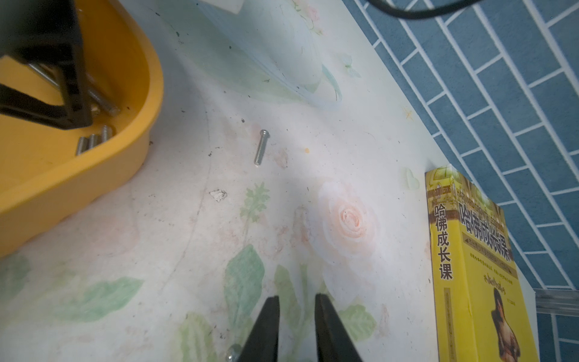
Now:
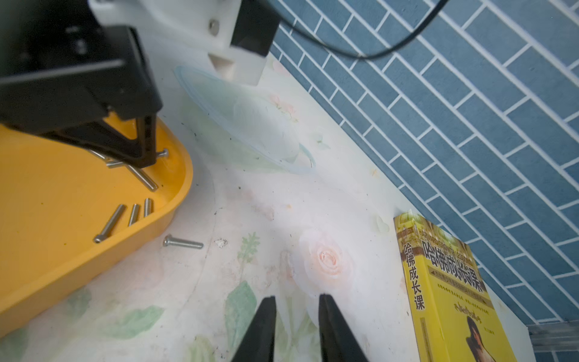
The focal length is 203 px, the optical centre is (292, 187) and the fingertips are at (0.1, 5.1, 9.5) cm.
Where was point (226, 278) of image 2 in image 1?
[225, 241]
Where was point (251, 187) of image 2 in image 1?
[259, 121]
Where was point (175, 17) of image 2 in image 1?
out of view
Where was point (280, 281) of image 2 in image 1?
[294, 245]
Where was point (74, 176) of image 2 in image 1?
out of view
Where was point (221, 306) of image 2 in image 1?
[219, 276]
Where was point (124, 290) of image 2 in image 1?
[82, 256]
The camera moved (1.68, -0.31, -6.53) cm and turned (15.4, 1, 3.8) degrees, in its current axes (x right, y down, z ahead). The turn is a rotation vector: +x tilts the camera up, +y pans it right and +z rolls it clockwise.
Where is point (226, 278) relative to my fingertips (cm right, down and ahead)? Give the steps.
Same point in image 1: (225, 241)
Lens distortion: small, but non-square pixels can throw off triangulation
Depth by eye ~ 20.7 cm
Right of the camera ~ -6.8 cm
Down from the camera ~ 8.6 cm
Offset = (right, down, depth) - fingertips = (-6.8, 8.6, 20.7) - (0.1, 5.1, 9.5) = (-6.9, 3.5, 11.2) cm
If I closed now, would that point be between the fingertips? no
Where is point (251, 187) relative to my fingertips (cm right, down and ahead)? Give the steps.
Same point in image 1: (259, 121)
Lens distortion: small
With the camera's turn undone = (259, 121) rotated by (-15.4, -1, -3.8) degrees = (255, 180)
Parallax in y = 180 - 187 = -7 px, too small to triangulate
Depth by eye ~ 28.3 cm
Right of the camera = (x - centre x) * depth / focal length = (251 - 292) * 28.3 / 203 = -5.7 cm
Down from the camera = (y - centre y) * depth / focal length = (187 - 187) * 28.3 / 203 = 0.0 cm
Offset = (right, down, depth) - fingertips = (-5.7, 0.0, 28.3) - (0.1, 5.1, 9.5) = (-5.8, -5.1, 18.8) cm
If I closed now, would that point be between the fingertips? no
